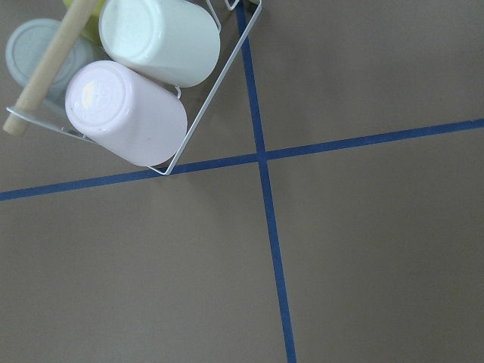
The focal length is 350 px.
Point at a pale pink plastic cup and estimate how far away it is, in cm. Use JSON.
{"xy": [124, 113], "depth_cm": 25.0}
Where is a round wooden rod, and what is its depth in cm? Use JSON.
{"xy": [48, 68], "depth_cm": 25.0}
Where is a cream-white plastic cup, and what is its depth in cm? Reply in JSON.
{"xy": [159, 37], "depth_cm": 25.6}
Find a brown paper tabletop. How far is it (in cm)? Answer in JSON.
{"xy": [378, 249], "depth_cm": 39.1}
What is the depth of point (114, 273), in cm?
41.5
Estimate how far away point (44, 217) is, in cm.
42.4
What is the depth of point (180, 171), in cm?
41.2
